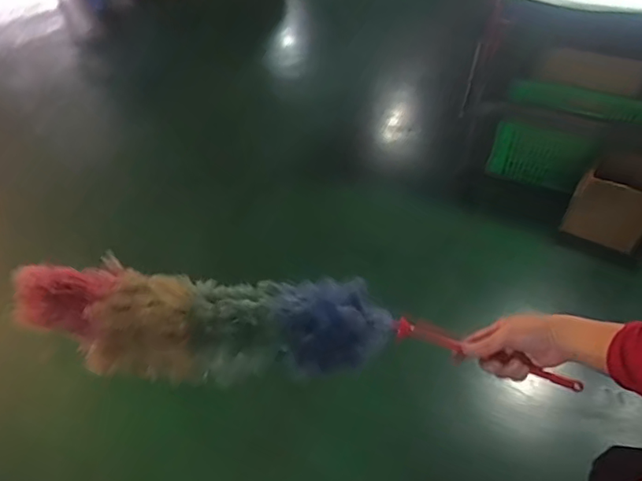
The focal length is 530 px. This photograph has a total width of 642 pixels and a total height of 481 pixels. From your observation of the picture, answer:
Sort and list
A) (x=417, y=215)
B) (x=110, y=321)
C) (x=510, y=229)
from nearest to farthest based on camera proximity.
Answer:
(x=110, y=321) → (x=510, y=229) → (x=417, y=215)

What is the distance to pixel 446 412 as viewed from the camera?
1510 millimetres

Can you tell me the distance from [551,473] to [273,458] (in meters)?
0.82

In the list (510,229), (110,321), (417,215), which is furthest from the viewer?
(417,215)

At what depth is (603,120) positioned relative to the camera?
68.43 inches

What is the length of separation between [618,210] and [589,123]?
30.3 cm

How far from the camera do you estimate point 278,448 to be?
167.4cm

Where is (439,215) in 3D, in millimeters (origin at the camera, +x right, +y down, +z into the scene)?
(463, -98, 2080)

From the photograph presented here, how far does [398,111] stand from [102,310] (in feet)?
6.63

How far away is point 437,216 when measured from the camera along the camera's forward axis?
6.836 ft

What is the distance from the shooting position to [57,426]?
1712mm

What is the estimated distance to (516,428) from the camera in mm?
1455

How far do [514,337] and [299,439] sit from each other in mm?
1221

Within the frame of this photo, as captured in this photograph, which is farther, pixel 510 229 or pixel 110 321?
pixel 510 229

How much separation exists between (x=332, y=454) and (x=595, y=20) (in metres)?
1.45

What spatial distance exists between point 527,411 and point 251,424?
81.3 cm

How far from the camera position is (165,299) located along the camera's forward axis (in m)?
0.58

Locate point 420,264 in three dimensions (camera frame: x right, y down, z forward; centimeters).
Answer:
(43.5, 10.4, 234.0)

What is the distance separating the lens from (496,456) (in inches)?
59.16

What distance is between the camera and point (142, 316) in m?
0.56

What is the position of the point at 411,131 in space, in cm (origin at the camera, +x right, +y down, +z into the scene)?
(39.3, -47.4, 232.0)

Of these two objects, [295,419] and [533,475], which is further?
[295,419]

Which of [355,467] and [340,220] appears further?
[340,220]
